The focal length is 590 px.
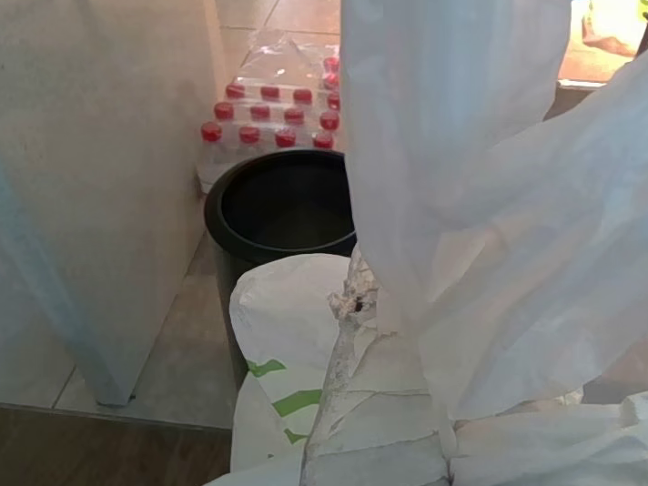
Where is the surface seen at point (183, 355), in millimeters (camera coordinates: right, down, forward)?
(-209, 169, 900)

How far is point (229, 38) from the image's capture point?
1664 mm

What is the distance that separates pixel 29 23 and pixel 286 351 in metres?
0.512

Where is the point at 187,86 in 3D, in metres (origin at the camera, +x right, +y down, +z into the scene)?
(-0.212, -0.244, 0.963)

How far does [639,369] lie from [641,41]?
109.8cm

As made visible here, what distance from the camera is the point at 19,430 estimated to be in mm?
823

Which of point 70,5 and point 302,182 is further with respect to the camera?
point 302,182

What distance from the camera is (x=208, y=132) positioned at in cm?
96.6

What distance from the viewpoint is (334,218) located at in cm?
76.1

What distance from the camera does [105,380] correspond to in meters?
0.796

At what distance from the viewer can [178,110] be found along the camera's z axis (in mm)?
940

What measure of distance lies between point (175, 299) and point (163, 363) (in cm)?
12.7

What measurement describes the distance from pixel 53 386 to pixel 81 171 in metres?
0.353

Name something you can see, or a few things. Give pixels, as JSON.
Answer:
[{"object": "trash bag", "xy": [515, 237]}]

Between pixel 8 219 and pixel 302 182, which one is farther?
pixel 302 182

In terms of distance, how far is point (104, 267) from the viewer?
2.489 feet

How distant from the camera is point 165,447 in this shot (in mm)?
792
